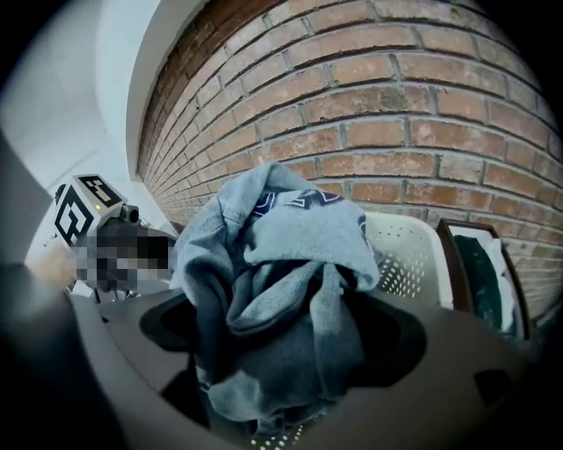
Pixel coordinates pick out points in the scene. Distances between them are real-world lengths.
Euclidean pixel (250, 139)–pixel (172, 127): 435 mm
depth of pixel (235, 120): 287 mm
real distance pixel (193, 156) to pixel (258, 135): 352 mm
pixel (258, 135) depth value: 289 mm
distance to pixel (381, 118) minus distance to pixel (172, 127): -251 mm
